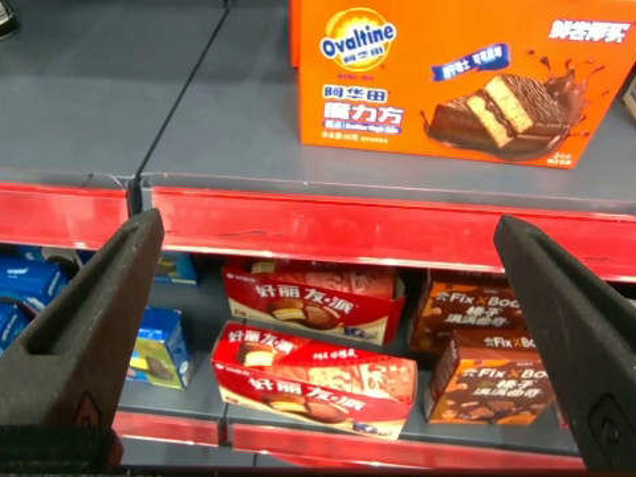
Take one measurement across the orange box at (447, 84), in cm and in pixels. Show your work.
True size: about 16.8 cm
Edges: (300, 84), (622, 84)
Size in pixels = 622 - 300 = 322 px
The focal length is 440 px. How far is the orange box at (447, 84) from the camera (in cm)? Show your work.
Distance from the camera = focal length * true size / size in pixels = 440 * 16.8 / 322 = 23.0 cm
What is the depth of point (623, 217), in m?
0.239
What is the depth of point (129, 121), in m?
0.310
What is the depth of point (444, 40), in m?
0.219
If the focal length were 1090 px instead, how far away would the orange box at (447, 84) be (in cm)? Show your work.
Distance from the camera = focal length * true size / size in pixels = 1090 * 16.8 / 322 = 56.9 cm
